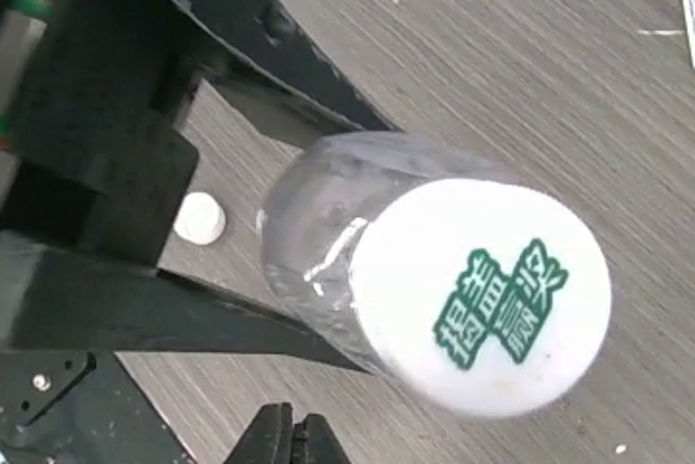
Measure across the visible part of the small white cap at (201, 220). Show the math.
True span ≈ 3.0 cm
Edges: (193, 241), (211, 197)
Apparent span = sqrt((211 - 193)^2 + (241 - 197)^2) = 48 px
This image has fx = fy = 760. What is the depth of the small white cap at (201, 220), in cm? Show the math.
Distance from the camera = focal length * true span / apparent span = 760 * 3.0 / 48 = 47.5 cm
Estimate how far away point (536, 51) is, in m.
0.448
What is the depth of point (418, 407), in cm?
43.1
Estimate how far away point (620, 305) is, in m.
0.412
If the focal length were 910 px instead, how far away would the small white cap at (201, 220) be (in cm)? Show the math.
Distance from the camera = focal length * true span / apparent span = 910 * 3.0 / 48 = 56.9 cm
